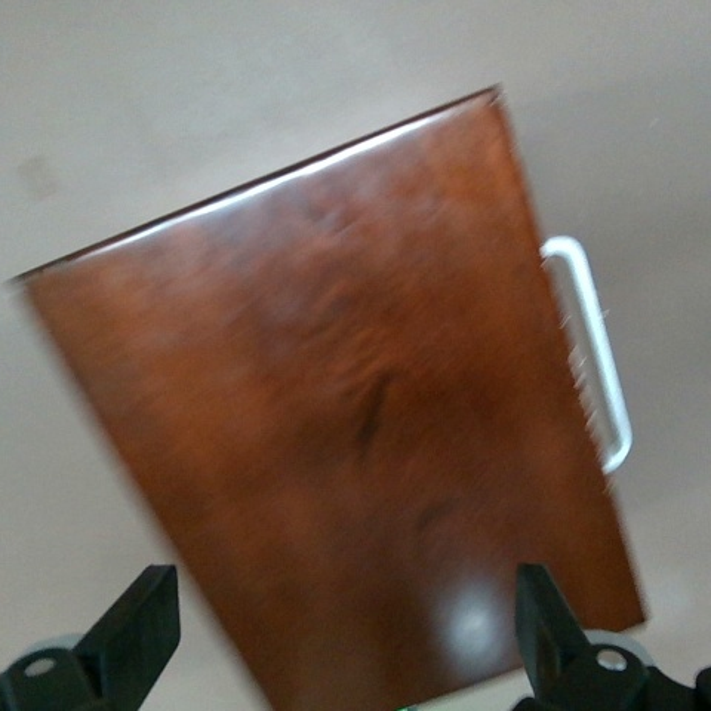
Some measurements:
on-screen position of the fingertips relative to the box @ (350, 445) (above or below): below
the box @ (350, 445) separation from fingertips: 6.0 inches
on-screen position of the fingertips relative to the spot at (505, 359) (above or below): below
